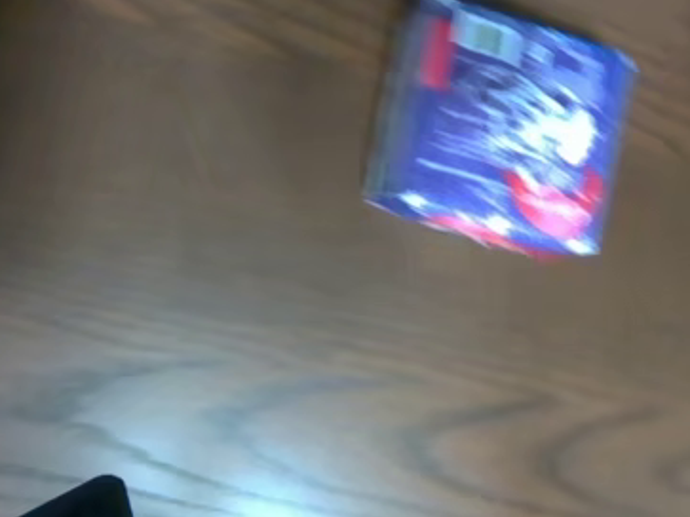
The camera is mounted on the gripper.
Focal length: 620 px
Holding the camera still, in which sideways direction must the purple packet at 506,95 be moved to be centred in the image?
Left.
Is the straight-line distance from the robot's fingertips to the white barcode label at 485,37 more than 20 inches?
No.
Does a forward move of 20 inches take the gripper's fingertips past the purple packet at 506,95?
Yes.
